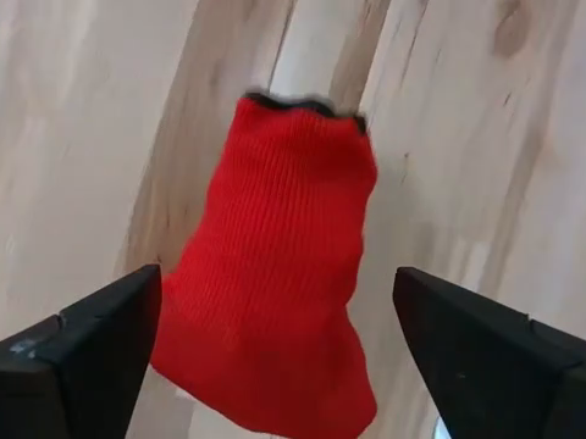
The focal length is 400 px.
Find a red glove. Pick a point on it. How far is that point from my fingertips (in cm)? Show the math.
Where the fingertips would meet: at (279, 291), depth: about 11.0 cm
Red glove: at (276, 255), depth: about 13.0 cm
Ahead = object depth - fingertip depth = 13.0 - 11.0 = 2.0 cm
Right of the fingertips: about 0.1 cm
Down from the fingertips: about -0.8 cm
Straight-line distance = sqrt(ahead^2 + right^2 + down^2) = sqrt(2.0^2 + 0.1^2 + (-0.8)^2) = 2.2 cm
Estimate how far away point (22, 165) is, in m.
0.175
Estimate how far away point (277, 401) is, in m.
0.134
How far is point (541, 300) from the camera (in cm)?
20.6
